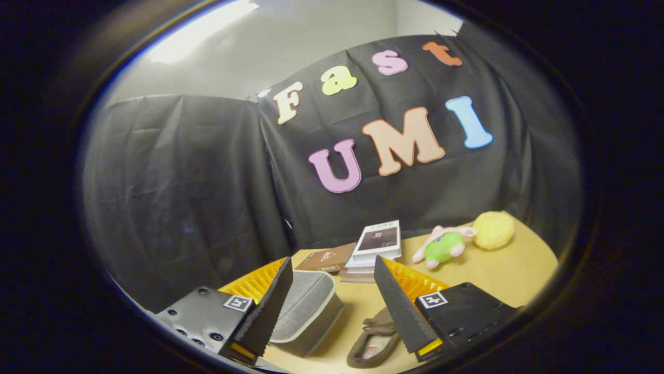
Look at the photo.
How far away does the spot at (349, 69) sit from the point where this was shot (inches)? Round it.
About 33 inches.

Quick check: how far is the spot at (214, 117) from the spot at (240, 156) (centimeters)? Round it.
About 42 centimeters.

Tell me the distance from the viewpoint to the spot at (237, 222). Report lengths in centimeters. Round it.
About 85 centimeters.

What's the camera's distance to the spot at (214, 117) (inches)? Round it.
About 34 inches.

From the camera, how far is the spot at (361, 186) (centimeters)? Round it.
About 97 centimeters.

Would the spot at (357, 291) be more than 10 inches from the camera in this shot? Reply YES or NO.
YES.

